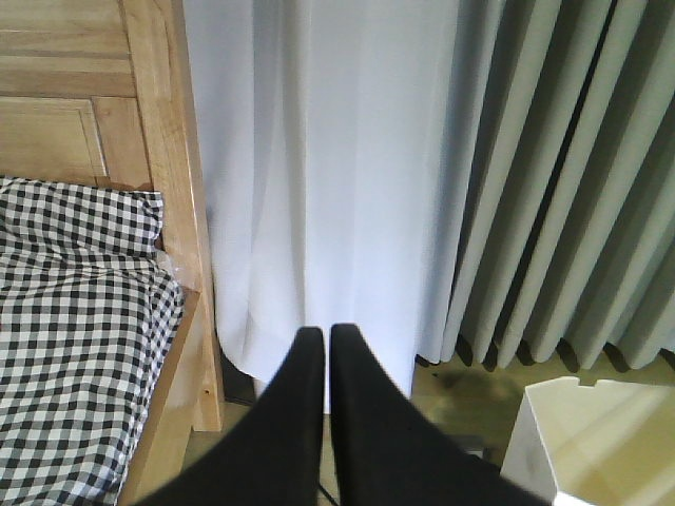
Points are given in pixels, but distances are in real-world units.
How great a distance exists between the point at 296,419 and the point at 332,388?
0.02 metres

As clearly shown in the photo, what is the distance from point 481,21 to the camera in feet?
2.82

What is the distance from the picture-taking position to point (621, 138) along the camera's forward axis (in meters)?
0.99

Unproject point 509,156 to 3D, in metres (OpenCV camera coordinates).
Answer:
(0.350, -0.141, 1.001)

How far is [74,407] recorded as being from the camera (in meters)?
0.58

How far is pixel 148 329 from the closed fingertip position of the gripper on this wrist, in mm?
631

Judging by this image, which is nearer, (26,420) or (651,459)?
(26,420)

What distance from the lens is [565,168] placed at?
995mm

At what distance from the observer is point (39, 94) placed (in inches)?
29.07

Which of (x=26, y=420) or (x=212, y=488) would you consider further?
(x=26, y=420)

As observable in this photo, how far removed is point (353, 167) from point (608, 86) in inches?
18.20

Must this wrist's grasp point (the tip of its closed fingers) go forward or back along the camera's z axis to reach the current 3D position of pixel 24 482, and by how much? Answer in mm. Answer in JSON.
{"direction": "forward", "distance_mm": 383}

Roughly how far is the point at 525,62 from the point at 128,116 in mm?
651

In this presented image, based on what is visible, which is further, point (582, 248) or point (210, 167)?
point (582, 248)

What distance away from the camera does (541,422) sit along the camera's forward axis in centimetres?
74.0

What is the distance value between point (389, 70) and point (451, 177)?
0.29 m

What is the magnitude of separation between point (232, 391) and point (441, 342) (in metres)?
0.51

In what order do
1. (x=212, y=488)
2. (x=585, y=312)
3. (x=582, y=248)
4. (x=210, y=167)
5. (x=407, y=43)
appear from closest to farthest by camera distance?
(x=212, y=488) → (x=407, y=43) → (x=210, y=167) → (x=582, y=248) → (x=585, y=312)

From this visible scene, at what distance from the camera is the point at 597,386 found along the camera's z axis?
2.352 ft

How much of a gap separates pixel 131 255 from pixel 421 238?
495 mm

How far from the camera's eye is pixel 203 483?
62 mm

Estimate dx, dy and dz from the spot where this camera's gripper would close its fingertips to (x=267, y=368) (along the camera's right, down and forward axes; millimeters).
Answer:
(-114, 237, 890)

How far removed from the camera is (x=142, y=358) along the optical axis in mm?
651

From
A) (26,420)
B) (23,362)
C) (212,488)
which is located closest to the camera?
(212,488)

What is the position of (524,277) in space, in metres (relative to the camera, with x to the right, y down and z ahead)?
(0.442, 0.106, 1.169)

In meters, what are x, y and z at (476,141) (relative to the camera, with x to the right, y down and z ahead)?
(0.287, -0.169, 1.002)

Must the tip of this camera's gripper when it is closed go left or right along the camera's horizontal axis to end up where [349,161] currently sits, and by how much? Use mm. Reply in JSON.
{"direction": "right", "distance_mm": 40}
